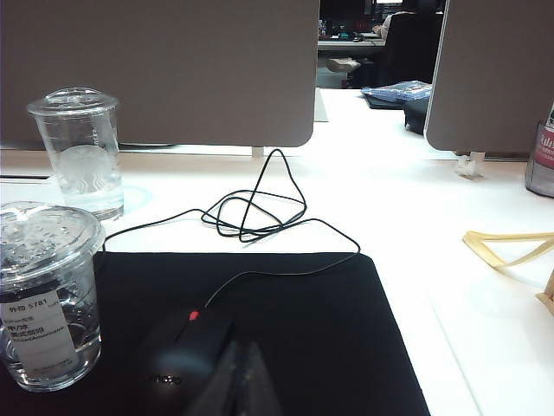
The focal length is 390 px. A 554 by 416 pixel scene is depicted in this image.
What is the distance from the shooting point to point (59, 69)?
0.657 meters

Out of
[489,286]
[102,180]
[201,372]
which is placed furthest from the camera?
[102,180]

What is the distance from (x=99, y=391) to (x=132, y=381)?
0.122ft

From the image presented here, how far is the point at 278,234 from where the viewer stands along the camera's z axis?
0.478 meters

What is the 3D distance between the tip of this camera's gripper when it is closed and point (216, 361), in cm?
19.7

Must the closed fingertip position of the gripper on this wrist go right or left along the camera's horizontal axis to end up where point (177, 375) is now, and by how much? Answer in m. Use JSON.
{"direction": "left", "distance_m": 0.059}

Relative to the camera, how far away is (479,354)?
12.29 inches

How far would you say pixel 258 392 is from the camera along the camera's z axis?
81mm

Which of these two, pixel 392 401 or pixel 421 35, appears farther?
pixel 421 35

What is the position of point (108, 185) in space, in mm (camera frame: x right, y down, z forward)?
(-211, -26, 480)

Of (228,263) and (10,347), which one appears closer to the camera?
(10,347)

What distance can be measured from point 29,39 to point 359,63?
3110 mm

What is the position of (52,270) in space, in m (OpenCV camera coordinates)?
(-0.133, 0.037, 0.229)

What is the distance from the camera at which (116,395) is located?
0.271 m

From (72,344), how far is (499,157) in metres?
0.739

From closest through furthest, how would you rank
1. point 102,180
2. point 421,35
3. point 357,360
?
point 357,360, point 102,180, point 421,35

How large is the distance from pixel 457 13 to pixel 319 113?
0.480m

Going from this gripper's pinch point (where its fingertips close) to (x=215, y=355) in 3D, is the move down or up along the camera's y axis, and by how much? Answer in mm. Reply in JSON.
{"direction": "down", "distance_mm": 68}

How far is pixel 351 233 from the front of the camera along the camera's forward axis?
18.98 inches

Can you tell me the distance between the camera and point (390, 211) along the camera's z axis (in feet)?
1.752

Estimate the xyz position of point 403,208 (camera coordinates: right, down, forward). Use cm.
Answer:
(16.9, 0.2, 54.5)

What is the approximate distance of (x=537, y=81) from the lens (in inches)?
25.06

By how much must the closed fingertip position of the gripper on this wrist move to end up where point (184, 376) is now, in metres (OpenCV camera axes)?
(-0.054, 0.073, 0.160)

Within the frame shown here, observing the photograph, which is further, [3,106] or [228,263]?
[3,106]

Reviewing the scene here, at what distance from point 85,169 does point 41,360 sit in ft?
0.831

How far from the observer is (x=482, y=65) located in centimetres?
63.0

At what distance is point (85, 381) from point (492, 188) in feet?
1.934
